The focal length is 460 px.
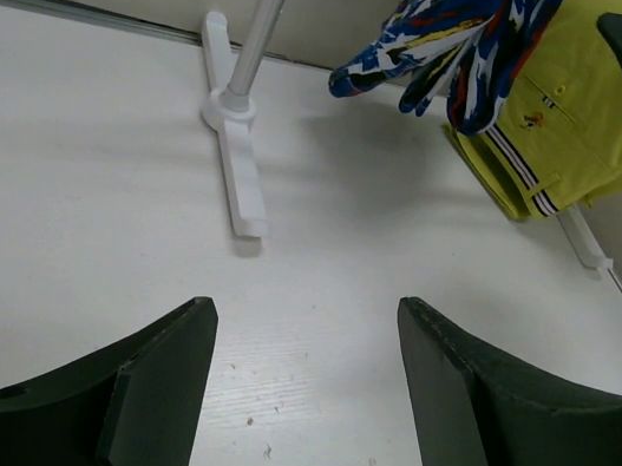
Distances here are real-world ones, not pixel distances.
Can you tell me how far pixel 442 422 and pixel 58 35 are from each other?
60.8cm

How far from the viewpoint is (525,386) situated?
73mm

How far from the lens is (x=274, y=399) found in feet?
1.232

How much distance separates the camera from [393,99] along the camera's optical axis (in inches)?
28.80

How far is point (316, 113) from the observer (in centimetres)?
63.5

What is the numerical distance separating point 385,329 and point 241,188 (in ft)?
0.671

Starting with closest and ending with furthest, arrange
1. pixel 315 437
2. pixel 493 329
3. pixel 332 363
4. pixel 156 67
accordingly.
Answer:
1. pixel 315 437
2. pixel 332 363
3. pixel 493 329
4. pixel 156 67

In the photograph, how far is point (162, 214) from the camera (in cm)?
44.6

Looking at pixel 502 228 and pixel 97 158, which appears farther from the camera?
pixel 502 228

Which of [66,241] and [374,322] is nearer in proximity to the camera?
[66,241]

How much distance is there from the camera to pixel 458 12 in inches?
16.97

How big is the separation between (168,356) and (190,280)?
0.319 m

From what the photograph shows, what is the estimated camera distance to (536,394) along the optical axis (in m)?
0.067

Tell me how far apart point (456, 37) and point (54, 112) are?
0.404m

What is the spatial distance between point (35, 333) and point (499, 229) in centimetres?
55.2

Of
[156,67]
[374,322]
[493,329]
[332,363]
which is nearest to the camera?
[332,363]

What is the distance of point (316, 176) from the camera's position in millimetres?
558

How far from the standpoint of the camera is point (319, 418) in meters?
0.379

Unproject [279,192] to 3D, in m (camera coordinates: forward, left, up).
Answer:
(0.519, 0.035, 0.044)

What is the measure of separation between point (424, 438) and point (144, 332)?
7.5 centimetres

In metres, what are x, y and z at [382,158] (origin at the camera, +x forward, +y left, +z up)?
(0.628, -0.098, 0.100)

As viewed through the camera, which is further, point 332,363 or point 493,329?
point 493,329

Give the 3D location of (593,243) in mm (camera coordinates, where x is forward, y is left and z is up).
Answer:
(664, -416, -16)
